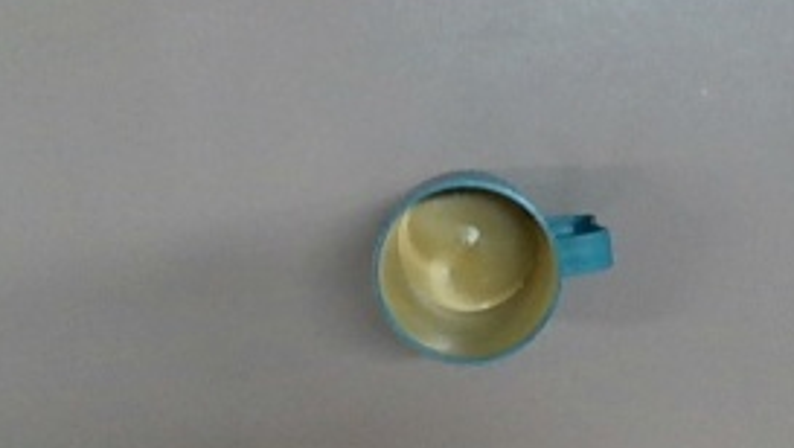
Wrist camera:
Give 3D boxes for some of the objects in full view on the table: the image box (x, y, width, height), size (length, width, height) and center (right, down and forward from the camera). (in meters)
1. blue mug: [375, 172, 239, 192], [0.101, 0.089, 0.081], [0.037, 0.020, 0.547] m

